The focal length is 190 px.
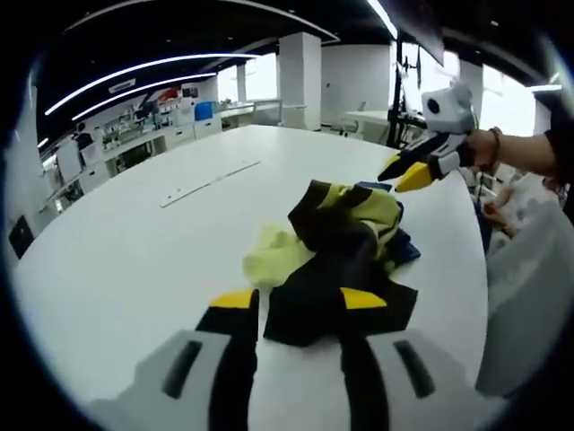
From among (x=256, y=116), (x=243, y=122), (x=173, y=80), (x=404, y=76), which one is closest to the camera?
(x=404, y=76)

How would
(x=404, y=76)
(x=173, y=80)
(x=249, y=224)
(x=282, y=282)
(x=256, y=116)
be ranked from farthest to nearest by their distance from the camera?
1. (x=173, y=80)
2. (x=256, y=116)
3. (x=404, y=76)
4. (x=249, y=224)
5. (x=282, y=282)

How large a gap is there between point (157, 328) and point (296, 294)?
163mm

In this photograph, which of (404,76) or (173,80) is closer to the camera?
(404,76)

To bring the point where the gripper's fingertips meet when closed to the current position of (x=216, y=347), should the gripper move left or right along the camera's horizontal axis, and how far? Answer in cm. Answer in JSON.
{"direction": "left", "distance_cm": 2.9}

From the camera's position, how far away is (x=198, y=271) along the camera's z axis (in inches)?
8.18

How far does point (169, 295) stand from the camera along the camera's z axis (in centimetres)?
17.3

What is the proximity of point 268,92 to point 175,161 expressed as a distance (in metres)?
5.471

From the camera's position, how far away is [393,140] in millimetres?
840

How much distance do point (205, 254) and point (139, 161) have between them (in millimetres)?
3133

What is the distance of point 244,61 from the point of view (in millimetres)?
4681

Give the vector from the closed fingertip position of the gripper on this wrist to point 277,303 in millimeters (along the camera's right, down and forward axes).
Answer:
(-12, 23, 16)

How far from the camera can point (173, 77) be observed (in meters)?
4.180

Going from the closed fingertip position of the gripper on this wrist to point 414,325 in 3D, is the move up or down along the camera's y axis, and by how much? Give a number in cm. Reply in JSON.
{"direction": "down", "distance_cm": 6.7}

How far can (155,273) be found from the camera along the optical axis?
0.197m

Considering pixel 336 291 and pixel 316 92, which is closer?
pixel 336 291

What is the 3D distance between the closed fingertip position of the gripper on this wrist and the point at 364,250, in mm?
70

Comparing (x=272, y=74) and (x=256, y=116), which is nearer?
(x=256, y=116)

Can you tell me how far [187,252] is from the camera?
0.767ft

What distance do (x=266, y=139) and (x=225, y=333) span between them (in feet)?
2.515

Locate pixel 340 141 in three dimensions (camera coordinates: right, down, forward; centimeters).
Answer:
(18.2, -28.5, 71.2)

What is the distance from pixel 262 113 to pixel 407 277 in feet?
9.319

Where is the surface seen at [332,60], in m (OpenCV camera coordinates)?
(0.995, -4.079, 3.819)

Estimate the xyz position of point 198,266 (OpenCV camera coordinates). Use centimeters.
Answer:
(-12.5, 7.0, 21.5)

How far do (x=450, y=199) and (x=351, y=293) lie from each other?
424mm

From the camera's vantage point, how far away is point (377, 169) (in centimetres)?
47.4

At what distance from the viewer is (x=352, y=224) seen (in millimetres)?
173
